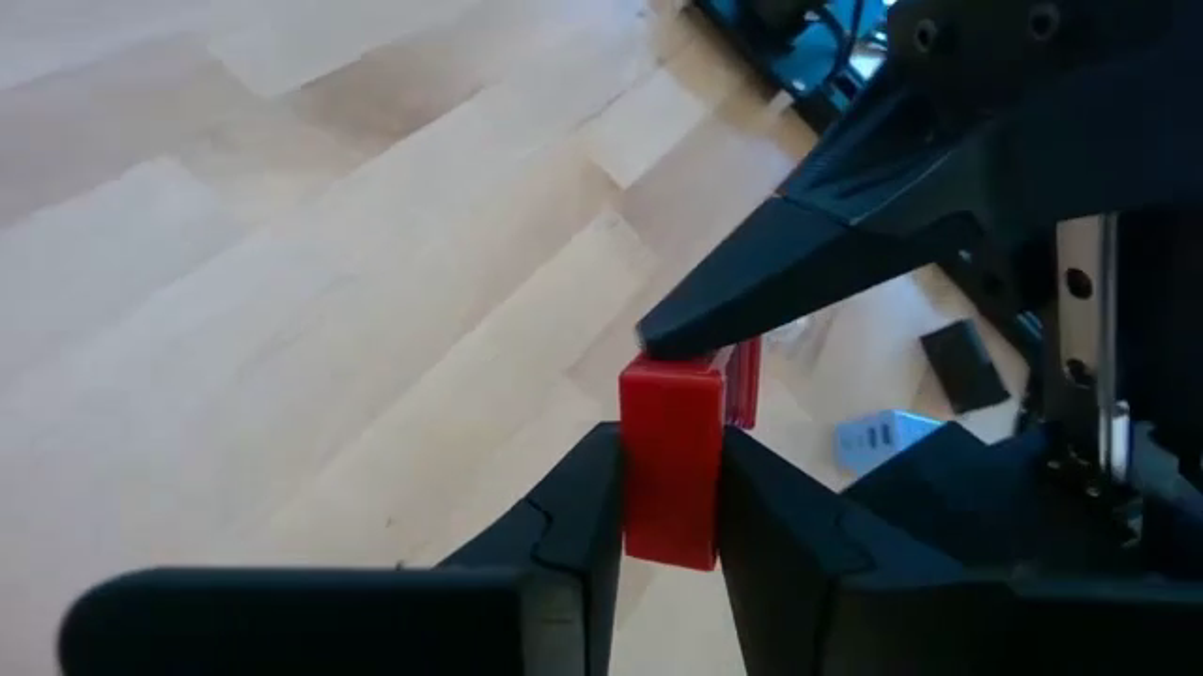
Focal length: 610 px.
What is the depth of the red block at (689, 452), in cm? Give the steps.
Real span ≈ 3.4 cm
Edge pixels: (689, 361), (689, 568)
Apparent span = 568 - 361 = 207 px
Depth = focal length * real span / apparent span = 610 * 3.4 / 207 = 10.0 cm
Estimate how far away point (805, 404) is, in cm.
36.8
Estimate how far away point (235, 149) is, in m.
0.265
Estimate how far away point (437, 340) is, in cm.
27.6
